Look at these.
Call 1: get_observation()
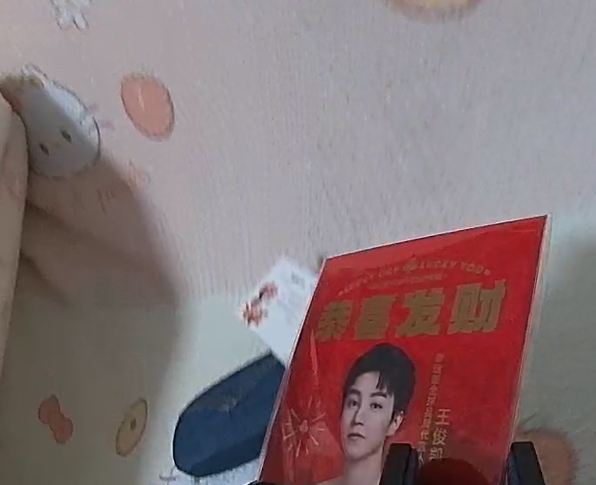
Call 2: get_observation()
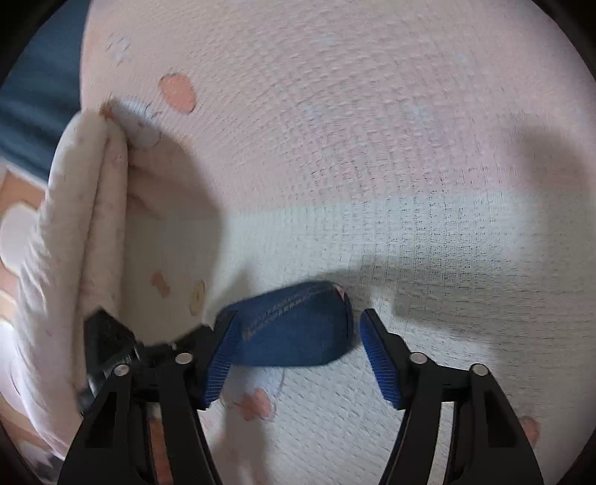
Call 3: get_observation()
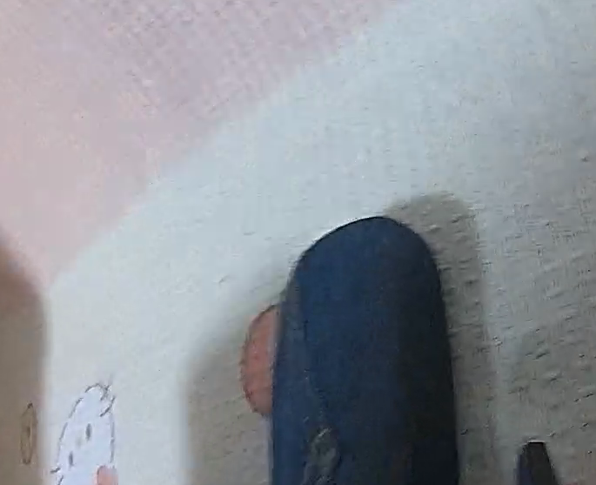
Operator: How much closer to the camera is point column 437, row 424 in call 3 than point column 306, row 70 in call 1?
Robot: 0.236 metres.
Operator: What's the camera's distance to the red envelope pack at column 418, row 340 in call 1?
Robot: 0.146 metres.
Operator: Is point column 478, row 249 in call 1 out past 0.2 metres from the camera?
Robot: No.
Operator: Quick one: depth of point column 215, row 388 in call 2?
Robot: 0.072 metres.
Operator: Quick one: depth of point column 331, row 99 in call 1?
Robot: 0.369 metres.
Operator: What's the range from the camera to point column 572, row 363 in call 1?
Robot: 0.238 metres.
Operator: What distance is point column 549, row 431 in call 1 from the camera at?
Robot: 0.225 metres.
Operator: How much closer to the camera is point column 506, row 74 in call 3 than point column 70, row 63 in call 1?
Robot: 0.291 metres.
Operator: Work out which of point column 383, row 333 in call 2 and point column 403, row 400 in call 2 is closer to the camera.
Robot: Point column 403, row 400 in call 2.
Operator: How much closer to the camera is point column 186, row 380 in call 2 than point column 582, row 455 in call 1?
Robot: 0.141 metres.
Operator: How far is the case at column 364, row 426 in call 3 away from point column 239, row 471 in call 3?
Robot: 0.077 metres.
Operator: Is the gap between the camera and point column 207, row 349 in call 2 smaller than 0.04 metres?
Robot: No.
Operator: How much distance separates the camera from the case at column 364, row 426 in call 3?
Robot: 0.132 metres.
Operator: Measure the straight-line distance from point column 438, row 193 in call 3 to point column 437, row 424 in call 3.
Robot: 0.074 metres.
